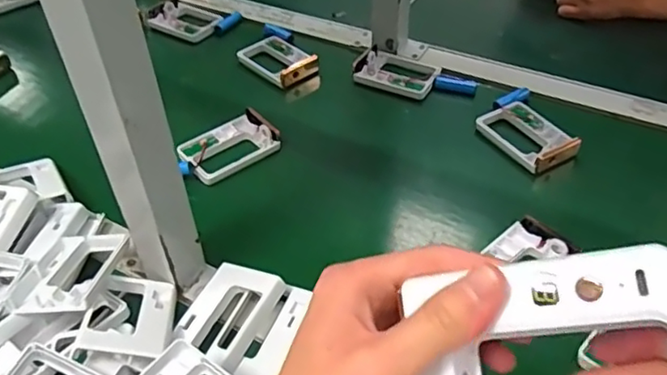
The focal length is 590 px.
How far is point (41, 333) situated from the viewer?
18.53 inches

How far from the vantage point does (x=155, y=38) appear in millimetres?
864

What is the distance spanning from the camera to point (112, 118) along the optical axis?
15.27 inches

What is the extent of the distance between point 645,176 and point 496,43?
32.0 cm

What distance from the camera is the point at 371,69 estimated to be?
76.3cm

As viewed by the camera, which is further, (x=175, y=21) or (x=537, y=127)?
(x=175, y=21)

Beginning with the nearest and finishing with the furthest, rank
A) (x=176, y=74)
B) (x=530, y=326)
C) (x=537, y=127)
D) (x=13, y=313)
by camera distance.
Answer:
(x=530, y=326)
(x=13, y=313)
(x=537, y=127)
(x=176, y=74)

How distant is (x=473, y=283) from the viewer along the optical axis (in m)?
0.203

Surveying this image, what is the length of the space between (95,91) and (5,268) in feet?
0.759

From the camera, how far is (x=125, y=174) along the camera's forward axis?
0.427m

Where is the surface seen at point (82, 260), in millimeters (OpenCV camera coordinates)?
(-222, 65, 523)

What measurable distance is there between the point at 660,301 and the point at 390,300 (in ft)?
0.304

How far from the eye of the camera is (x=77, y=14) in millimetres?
335

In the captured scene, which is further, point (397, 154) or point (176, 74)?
point (176, 74)

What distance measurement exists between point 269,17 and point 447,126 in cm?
35.0

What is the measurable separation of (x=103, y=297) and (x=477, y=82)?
50.2 cm

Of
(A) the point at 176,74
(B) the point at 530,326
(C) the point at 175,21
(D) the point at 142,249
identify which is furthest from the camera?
(C) the point at 175,21

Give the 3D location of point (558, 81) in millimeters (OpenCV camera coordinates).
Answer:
(279, -132, 737)

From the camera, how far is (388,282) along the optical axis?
0.233 m

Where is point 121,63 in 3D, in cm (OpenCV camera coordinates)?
(-13.3, -7.8, 37.1)

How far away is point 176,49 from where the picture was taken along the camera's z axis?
844 millimetres

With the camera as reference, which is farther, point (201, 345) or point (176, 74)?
point (176, 74)

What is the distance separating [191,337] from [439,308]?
1.019 ft
